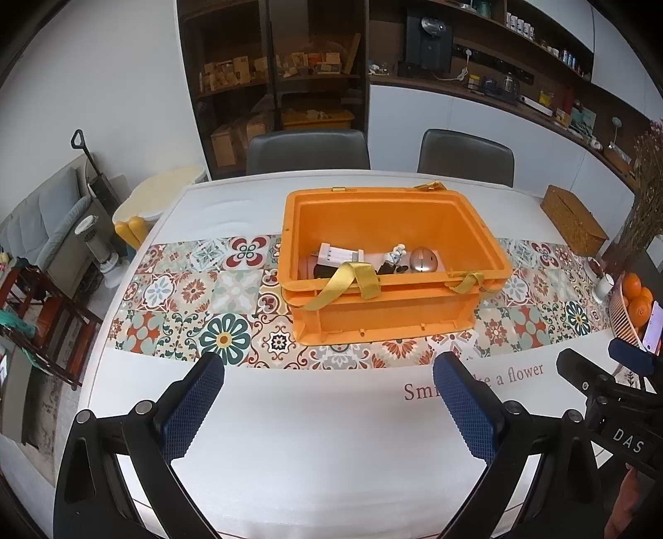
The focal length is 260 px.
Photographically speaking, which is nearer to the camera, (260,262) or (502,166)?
(260,262)

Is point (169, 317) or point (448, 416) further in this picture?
point (169, 317)

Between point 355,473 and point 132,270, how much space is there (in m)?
0.623

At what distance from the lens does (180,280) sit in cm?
46.3

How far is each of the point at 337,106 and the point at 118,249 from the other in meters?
1.881

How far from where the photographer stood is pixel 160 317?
40.7 cm

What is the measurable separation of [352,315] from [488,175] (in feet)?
2.530

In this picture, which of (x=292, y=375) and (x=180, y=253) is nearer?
(x=292, y=375)

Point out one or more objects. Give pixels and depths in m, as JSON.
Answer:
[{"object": "white battery holder", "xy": [338, 253], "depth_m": 0.435}, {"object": "orange crate", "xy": [385, 324], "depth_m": 0.359}, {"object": "small blue-and-white figurine", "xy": [396, 253], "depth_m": 0.437}]

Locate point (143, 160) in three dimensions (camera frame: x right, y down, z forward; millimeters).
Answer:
(-1356, -892, 1347)

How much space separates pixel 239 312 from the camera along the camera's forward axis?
0.414m

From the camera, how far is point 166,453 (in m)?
0.055

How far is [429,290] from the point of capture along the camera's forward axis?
28.5cm

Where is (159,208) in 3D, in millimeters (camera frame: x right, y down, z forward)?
(-908, -394, 1107)

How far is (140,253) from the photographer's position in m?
0.521

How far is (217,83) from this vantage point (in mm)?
889

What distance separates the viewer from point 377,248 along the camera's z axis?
46.1 cm

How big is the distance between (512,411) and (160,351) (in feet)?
1.547
